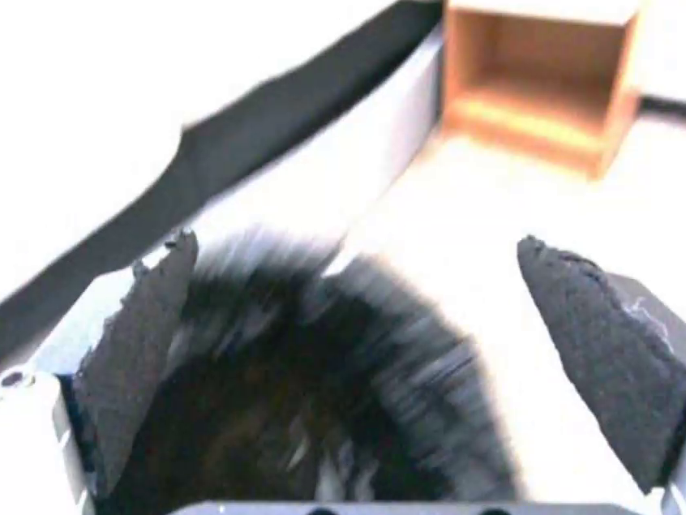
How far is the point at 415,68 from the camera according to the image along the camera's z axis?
38.71 inches

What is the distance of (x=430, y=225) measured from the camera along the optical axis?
90.3 centimetres

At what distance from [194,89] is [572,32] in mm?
976

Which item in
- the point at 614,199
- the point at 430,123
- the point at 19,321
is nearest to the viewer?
the point at 19,321

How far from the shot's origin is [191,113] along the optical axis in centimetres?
57.1

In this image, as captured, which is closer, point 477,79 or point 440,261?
point 440,261

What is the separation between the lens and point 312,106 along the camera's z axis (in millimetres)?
796

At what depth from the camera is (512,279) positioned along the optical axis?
2.550 ft

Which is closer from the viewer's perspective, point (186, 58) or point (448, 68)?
point (186, 58)

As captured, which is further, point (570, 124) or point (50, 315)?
point (570, 124)

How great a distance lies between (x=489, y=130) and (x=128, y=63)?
860mm

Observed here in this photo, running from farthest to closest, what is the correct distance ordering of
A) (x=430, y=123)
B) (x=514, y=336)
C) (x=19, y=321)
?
(x=430, y=123)
(x=514, y=336)
(x=19, y=321)

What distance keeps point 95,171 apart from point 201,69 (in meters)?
0.180

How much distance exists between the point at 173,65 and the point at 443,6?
0.806 metres

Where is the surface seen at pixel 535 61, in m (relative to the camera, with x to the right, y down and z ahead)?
(0.544, -0.417, 1.125)

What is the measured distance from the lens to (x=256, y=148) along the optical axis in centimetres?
72.3

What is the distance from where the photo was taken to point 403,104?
3.120ft

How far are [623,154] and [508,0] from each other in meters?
0.417

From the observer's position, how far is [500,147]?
103.5cm

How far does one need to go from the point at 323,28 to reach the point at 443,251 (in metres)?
0.417

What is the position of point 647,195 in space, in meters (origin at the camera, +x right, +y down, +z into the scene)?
(0.667, -0.103, 0.885)

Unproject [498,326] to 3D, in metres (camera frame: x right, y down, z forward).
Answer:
(0.276, 0.092, 0.714)

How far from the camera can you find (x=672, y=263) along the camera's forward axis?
2.493 ft
